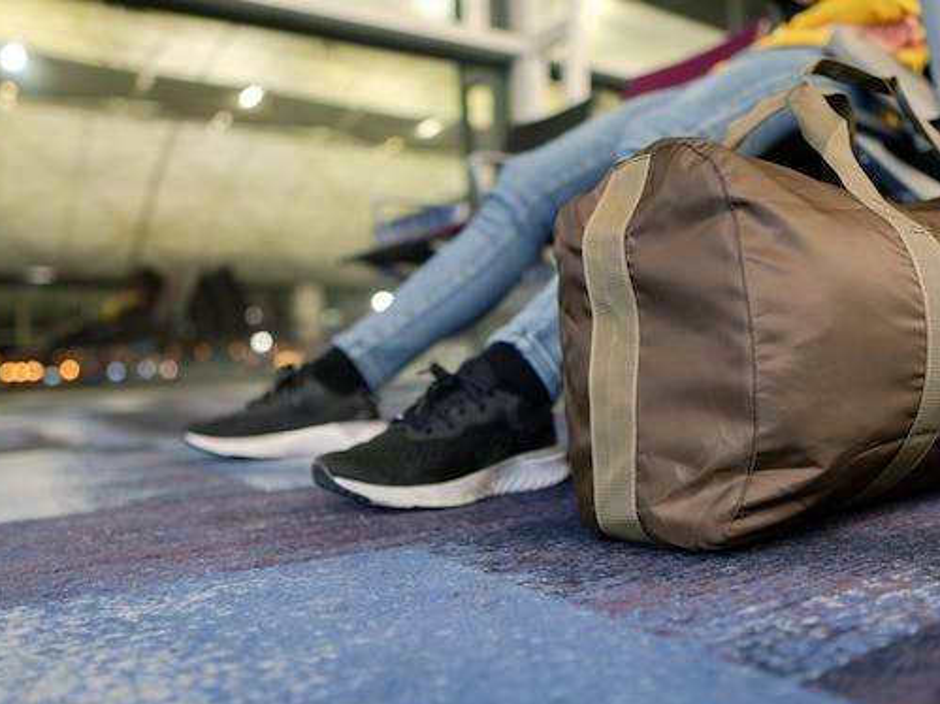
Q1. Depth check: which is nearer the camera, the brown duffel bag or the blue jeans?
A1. the brown duffel bag

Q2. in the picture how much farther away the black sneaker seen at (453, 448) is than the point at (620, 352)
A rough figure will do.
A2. 0.19 meters

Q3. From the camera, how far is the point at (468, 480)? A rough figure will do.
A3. 1.03 meters

